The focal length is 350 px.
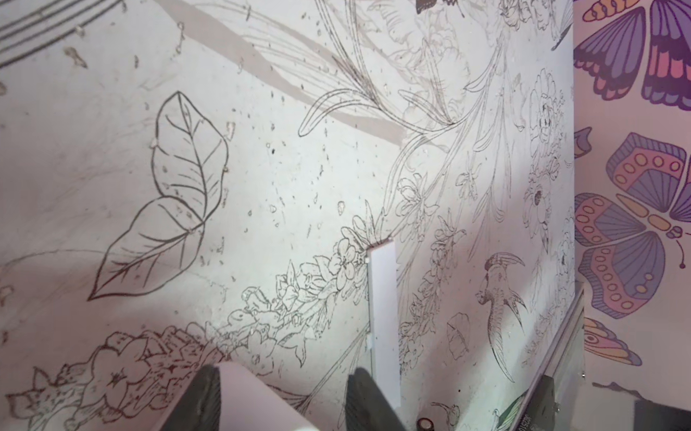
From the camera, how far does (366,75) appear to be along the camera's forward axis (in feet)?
0.605

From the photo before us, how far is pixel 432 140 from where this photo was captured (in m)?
0.243

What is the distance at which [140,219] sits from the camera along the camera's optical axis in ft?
0.338

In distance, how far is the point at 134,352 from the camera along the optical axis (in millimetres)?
106

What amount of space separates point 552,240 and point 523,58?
0.228m

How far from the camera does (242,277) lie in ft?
0.445

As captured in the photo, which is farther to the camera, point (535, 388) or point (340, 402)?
point (535, 388)

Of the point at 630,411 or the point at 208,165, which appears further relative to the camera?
the point at 630,411

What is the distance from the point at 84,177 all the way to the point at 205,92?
0.156ft

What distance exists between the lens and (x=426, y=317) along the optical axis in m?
0.255

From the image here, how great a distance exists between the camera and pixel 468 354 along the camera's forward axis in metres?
0.316

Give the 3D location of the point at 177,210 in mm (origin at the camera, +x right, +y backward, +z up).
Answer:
(-58, -112, 1)

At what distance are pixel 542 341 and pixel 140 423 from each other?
48.7 cm

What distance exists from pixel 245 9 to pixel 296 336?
0.131 m

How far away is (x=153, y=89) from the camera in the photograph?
102mm

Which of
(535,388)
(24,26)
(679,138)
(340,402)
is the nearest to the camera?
(24,26)

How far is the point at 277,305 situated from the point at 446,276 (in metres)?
0.157

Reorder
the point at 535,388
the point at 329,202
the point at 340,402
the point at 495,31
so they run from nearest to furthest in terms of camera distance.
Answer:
the point at 329,202 < the point at 340,402 < the point at 495,31 < the point at 535,388

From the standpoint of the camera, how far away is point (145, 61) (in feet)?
0.324

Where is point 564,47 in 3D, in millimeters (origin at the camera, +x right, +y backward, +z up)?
(267, -478, 198)

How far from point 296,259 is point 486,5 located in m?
0.258

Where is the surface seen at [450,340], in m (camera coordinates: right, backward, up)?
(0.074, -0.286, -0.086)

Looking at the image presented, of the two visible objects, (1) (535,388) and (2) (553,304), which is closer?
(1) (535,388)
